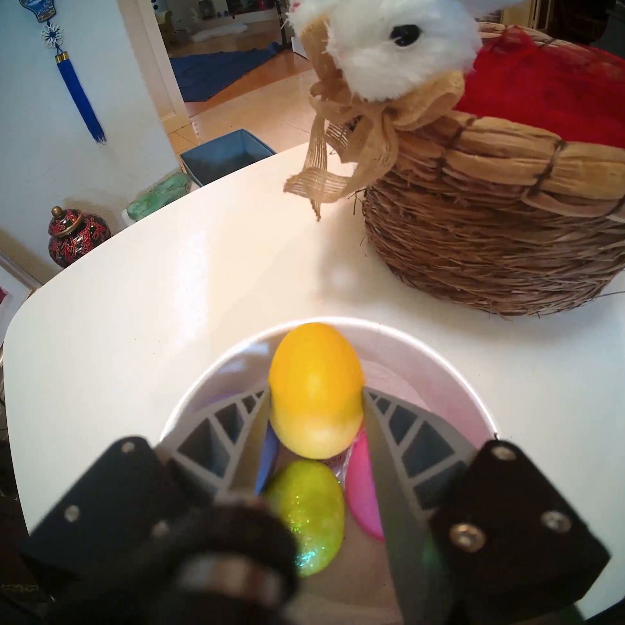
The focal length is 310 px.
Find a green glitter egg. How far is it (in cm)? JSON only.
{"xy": [307, 518], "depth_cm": 10.1}
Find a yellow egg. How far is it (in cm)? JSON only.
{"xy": [317, 388], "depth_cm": 11.3}
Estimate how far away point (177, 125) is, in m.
2.264
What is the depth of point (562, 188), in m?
0.098
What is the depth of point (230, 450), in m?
0.079
